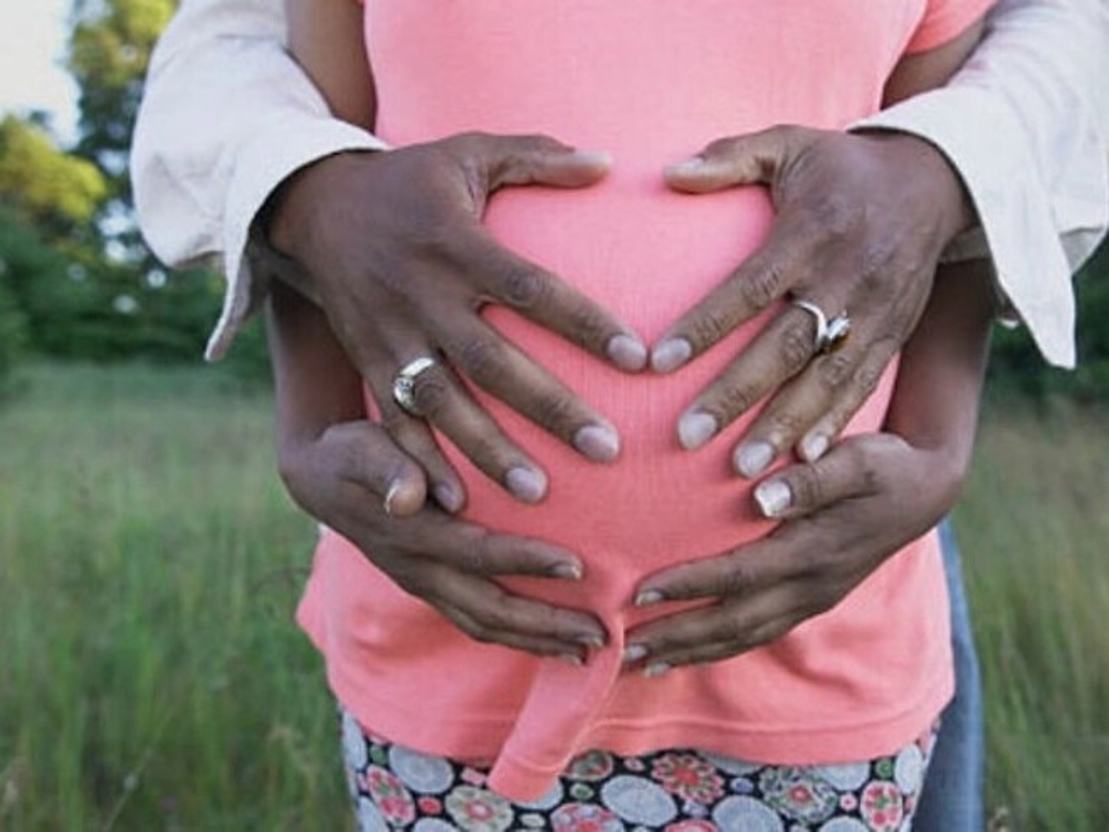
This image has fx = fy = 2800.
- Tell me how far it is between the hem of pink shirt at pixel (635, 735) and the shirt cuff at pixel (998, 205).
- 32 centimeters
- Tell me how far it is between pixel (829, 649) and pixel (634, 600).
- 13 centimeters
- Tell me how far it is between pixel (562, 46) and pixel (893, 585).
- 33 centimeters
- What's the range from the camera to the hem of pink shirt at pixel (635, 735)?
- 139 centimeters
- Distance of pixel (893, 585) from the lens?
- 143 centimeters
